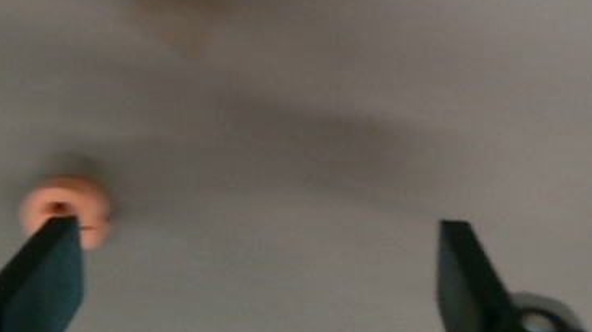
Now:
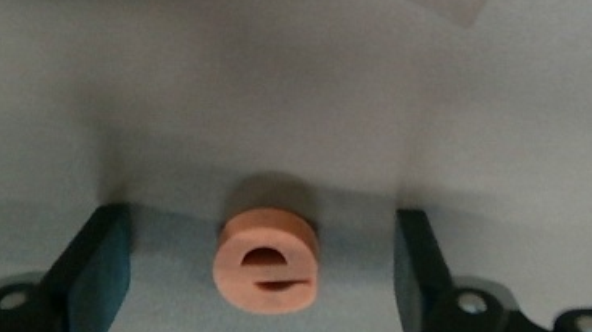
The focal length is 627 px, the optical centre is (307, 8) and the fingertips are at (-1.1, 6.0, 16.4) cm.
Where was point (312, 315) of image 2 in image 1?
[104, 253]
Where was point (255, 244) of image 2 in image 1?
[48, 198]
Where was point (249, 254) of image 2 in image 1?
[43, 206]
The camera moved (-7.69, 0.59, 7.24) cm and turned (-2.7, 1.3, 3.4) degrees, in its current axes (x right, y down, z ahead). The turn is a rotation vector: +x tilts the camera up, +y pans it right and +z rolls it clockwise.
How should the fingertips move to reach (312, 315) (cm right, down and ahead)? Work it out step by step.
Same point in image 1: (104, 253)
Lens distortion: small
Corrected for the turn = (104, 253) rotated by (2.7, -1.3, -3.4) degrees = (106, 233)
Disparity in x = 106 - 312 = -206 px
Pixels from centre = 106 - 307 = -201 px
Depth = (focal length * move right - pixels from centre * move ahead) / disparity = (627 * (-7.69) - (-201) * 7.24) / (-206) = (-4821.63 - (-1455.24)) / (-206) = -3366.39 / (-206) = 16.3 cm
Right of the camera = (x - centre x) * depth / focal length = (312 - 307) * 16.3 / 627 = 0.1 cm
Down from the camera = (y - centre y) * depth / focal length = (315 - 8) * 16.3 / 627 = 8.0 cm
Offset = (right, down, depth) - fingertips = (0.1, 8.0, 16.3) - (-1.1, 6.0, 16.4) = (1.2, 2.0, -0.1) cm
Is that point where the fingertips would close? no
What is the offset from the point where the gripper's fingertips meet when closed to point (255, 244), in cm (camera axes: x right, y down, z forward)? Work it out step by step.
Same point in image 1: (48, 198)
Lens distortion: small
Corrected for the turn = (48, 198) rotated by (2.7, -1.3, -3.4) degrees = (46, 183)
Disparity in x = 46 - 255 = -209 px
Pixels from centre = 46 - 307 = -261 px
Depth = (focal length * move right - pixels from centre * move ahead) / disparity = (627 * (-7.69) - (-261) * 7.24) / (-209) = (-4821.63 - (-1889.64)) / (-209) = -2931.99 / (-209) = 14.0 cm
Right of the camera = (x - centre x) * depth / focal length = (255 - 307) * 14.0 / 627 = -1.2 cm
Down from the camera = (y - centre y) * depth / focal length = (244 - 8) * 14.0 / 627 = 5.3 cm
Offset = (right, down, depth) - fingertips = (-1.2, 5.3, 14.0) - (-1.1, 6.0, 16.4) = (-0.1, -0.7, -2.4) cm
Is that point where the fingertips would close? yes
